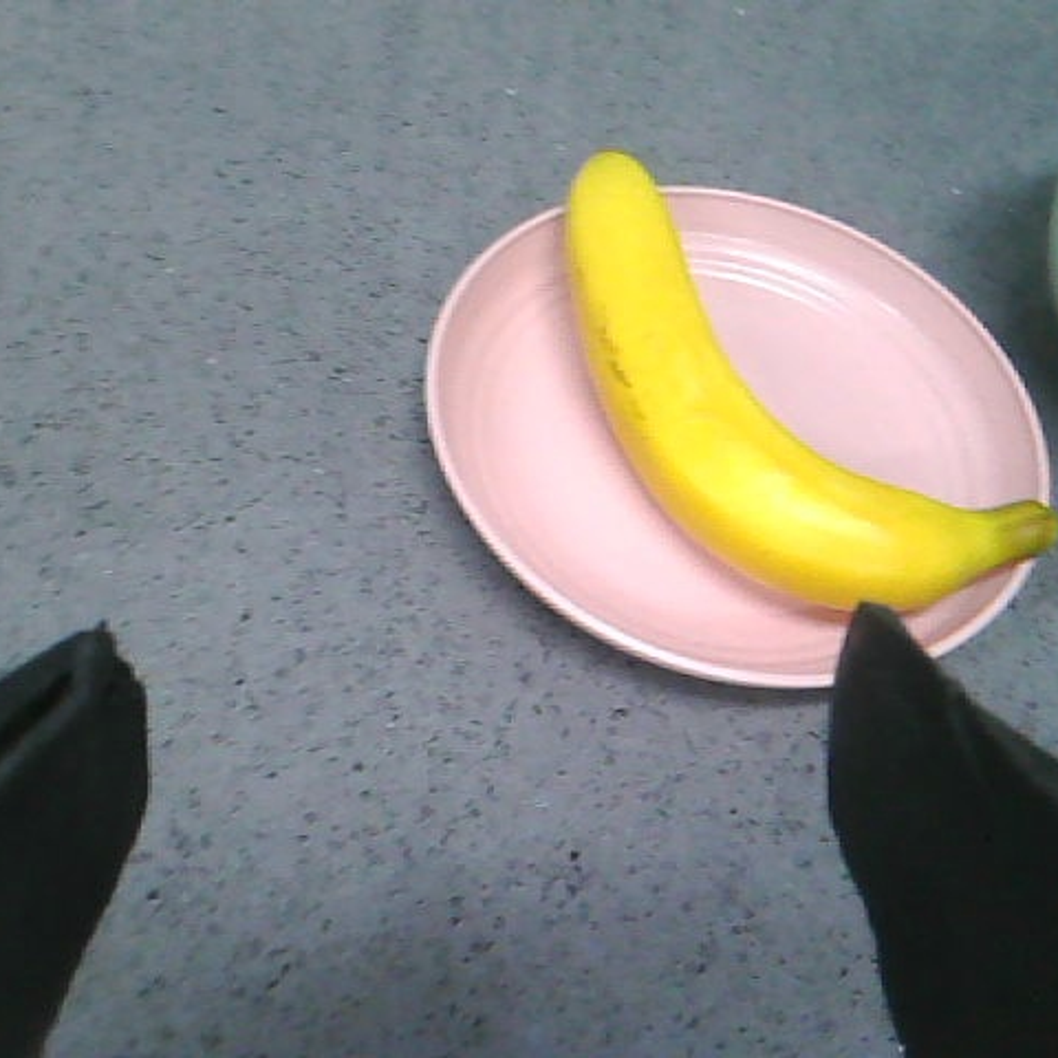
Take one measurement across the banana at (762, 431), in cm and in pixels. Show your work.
Actual size ≈ 15.2 cm
Edges: (568, 268), (953, 592)
Size in pixels = √((953 - 568)² + (592 - 268)²) = 503 px
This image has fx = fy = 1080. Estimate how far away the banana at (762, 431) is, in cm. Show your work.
Distance from the camera = focal length · actual size / size in pixels = 1080 · 15.2 / 503 = 32.6 cm
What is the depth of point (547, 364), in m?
0.365
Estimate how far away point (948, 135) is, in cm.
47.9
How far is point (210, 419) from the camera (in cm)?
34.0
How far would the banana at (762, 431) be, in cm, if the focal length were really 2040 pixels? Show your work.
Distance from the camera = focal length · actual size / size in pixels = 2040 · 15.2 / 503 = 61.6 cm
